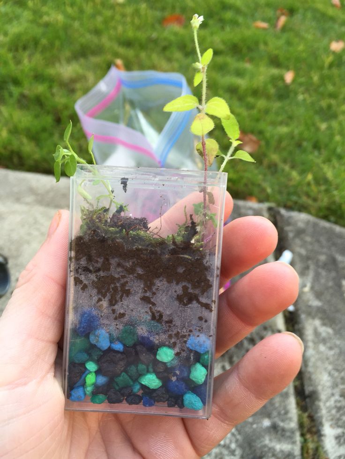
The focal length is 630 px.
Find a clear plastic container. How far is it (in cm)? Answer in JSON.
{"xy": [142, 290], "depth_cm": 20.8}
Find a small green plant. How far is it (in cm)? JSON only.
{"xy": [211, 110], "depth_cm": 19.2}
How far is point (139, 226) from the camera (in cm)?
20.8
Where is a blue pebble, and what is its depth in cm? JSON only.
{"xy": [87, 323], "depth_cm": 20.7}
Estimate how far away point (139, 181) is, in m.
0.21
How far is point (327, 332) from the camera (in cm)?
29.2
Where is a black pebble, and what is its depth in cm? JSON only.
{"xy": [75, 373], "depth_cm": 20.8}
